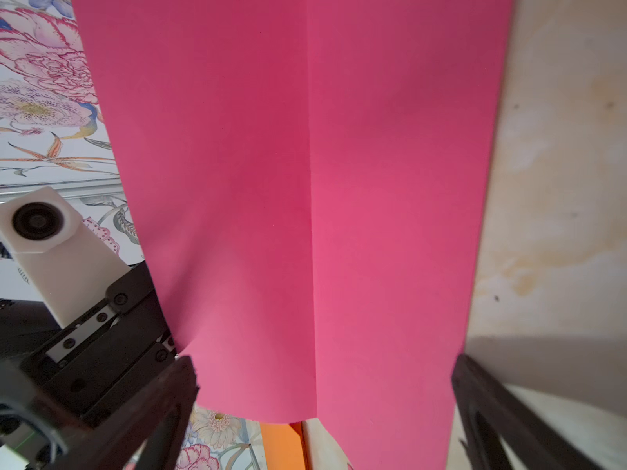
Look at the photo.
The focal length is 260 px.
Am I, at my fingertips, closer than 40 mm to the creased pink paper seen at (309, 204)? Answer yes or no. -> No
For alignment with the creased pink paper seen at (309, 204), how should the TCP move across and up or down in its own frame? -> 9 mm left, then 31 mm up
